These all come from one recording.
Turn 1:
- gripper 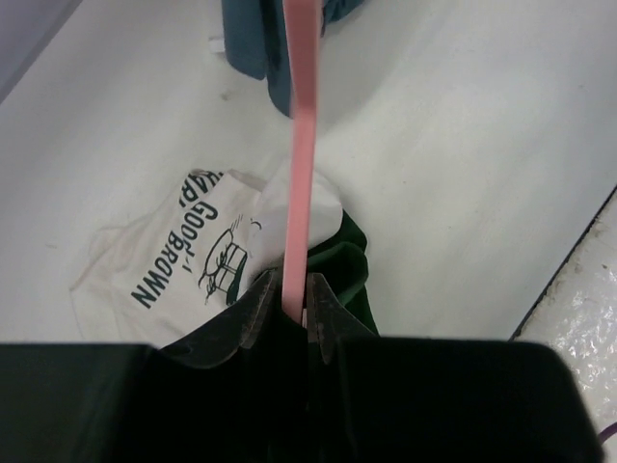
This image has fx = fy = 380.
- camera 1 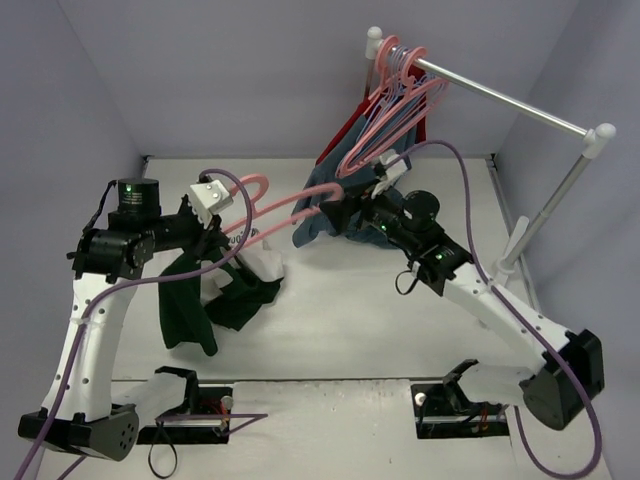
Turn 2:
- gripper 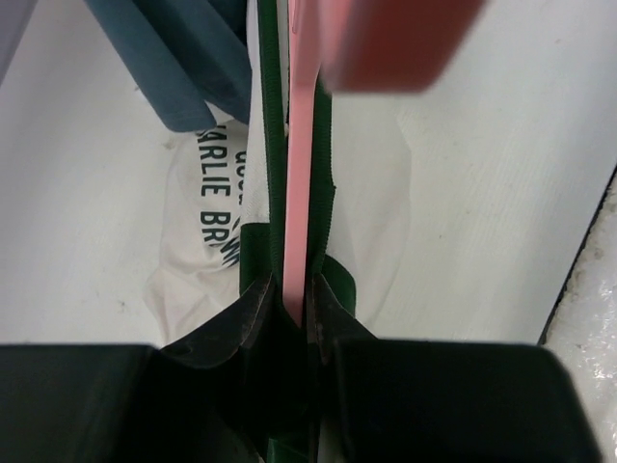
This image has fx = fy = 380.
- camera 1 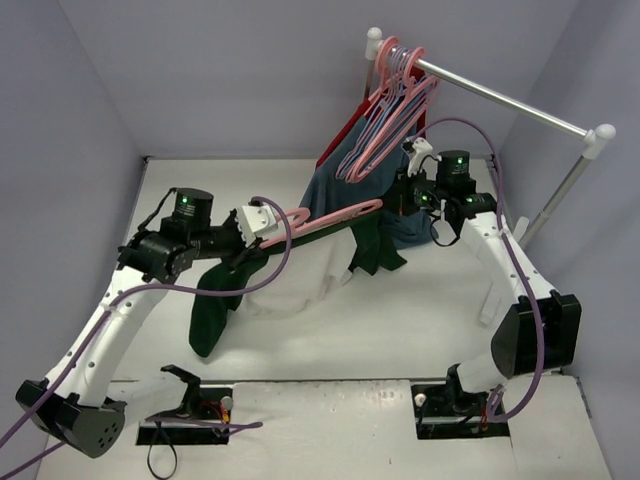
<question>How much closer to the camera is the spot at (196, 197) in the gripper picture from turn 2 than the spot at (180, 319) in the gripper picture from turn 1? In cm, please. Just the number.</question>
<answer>6.5</answer>
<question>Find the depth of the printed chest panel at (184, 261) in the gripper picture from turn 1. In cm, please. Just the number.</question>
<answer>45.5</answer>
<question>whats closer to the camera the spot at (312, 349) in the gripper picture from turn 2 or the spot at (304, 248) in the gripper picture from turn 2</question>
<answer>spot at (312, 349) in the gripper picture from turn 2</answer>
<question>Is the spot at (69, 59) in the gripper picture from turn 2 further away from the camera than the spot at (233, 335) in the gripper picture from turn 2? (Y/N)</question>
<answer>Y</answer>
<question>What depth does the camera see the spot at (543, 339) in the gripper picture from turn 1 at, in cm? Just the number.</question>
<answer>40.7</answer>
